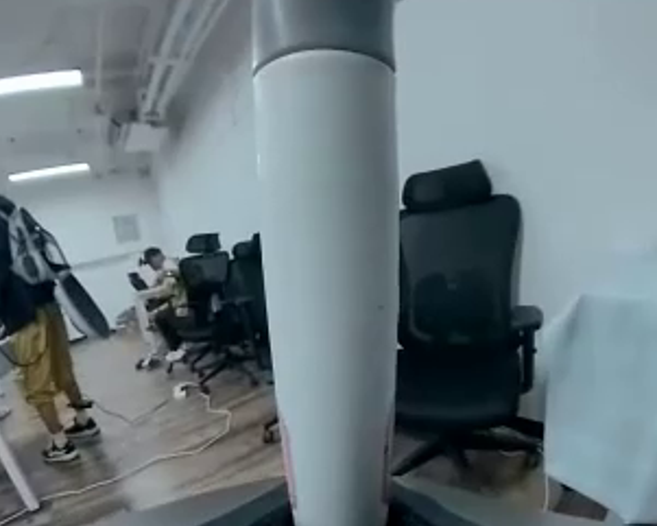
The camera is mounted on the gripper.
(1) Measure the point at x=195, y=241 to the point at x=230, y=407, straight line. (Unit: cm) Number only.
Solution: 149
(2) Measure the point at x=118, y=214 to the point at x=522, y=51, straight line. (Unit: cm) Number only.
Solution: 650
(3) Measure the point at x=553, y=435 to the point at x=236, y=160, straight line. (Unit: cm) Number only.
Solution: 309
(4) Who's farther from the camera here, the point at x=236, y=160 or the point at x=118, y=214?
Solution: point at x=118, y=214
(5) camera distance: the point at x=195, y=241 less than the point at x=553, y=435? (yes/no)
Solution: No.
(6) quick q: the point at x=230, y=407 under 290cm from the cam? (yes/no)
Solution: Yes.
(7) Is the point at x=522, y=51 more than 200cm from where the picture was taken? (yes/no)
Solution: No.
